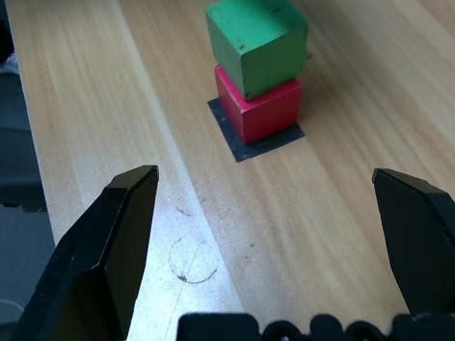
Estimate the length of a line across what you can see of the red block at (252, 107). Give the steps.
Physical size ~ 5.1 cm
Edge pixels: (221, 102), (297, 116)
Size in pixels = sqrt((297 - 221)**2 + (116 - 102)**2) = 77 px
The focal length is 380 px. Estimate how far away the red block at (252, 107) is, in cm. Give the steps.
Distance = focal length * physical size / size in pixels = 380 * 5.1 / 77 = 25.2 cm
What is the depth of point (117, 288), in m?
0.09
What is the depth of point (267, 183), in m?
0.24
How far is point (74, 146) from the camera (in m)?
0.26
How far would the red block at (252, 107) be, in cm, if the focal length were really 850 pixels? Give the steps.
Distance = focal length * physical size / size in pixels = 850 * 5.1 / 77 = 56.3 cm
